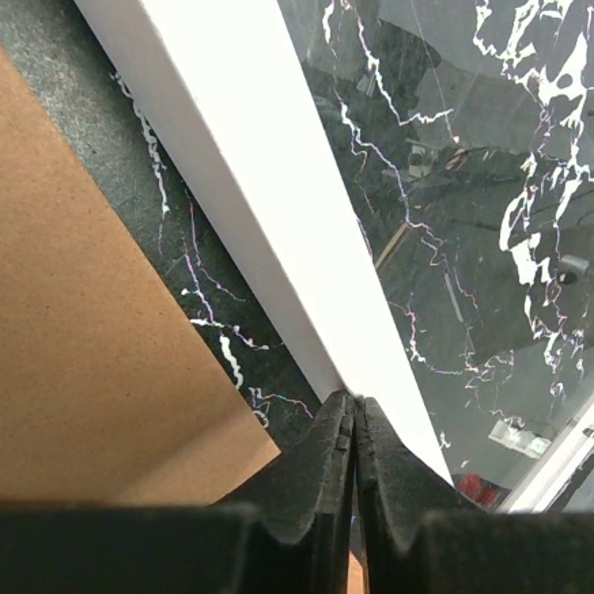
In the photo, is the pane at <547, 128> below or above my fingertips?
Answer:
above
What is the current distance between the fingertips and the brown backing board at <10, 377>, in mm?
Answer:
76
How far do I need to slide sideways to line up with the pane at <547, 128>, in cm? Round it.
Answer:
7 right
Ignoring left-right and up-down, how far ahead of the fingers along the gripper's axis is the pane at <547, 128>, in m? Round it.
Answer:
0.10
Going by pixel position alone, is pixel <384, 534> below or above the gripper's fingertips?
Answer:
below
